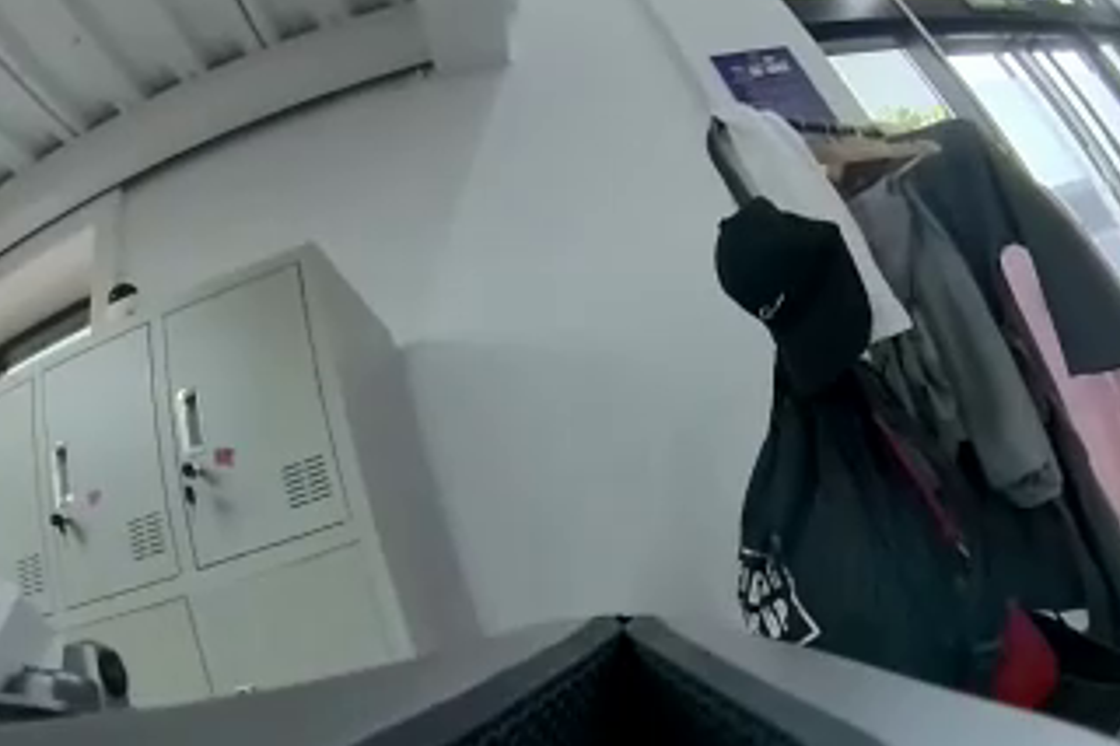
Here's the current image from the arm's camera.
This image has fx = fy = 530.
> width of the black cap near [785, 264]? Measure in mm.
127 mm
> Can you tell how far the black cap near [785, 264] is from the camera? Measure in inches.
22.0 in
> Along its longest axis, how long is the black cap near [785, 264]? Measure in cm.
21.4 cm
